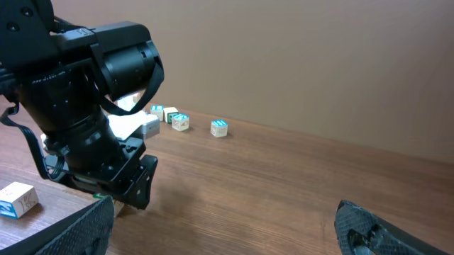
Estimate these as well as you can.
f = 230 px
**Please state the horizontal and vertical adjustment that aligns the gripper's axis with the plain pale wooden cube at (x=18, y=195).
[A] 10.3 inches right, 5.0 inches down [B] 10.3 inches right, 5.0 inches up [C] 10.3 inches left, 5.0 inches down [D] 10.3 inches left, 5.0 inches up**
C

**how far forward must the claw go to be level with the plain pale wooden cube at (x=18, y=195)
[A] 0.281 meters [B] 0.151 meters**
B

